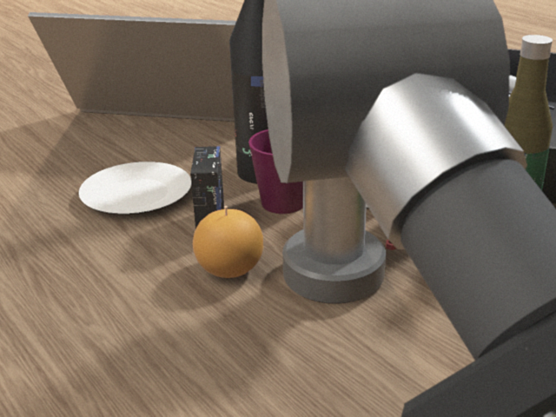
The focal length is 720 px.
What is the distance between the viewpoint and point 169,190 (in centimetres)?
94.7

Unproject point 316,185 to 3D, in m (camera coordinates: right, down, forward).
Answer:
(0.037, -0.022, 0.697)

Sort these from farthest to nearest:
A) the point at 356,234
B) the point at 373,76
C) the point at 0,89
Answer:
the point at 0,89 > the point at 356,234 > the point at 373,76

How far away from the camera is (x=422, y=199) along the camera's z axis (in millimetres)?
269

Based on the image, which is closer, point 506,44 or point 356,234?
point 506,44

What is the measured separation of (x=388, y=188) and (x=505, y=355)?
3.00 inches

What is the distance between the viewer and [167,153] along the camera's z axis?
3.480 feet

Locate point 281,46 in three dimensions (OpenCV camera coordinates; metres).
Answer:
(0.002, -0.064, 0.286)

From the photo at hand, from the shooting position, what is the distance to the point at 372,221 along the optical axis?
0.88 m

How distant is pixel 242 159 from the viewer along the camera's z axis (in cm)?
96.3

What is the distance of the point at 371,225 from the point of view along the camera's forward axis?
868mm

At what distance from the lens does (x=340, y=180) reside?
27.06 inches

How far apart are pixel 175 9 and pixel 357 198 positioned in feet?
4.02

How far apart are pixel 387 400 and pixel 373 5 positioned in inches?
16.17

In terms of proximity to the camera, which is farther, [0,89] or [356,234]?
[0,89]

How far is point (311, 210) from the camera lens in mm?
717

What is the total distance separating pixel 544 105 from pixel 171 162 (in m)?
0.52
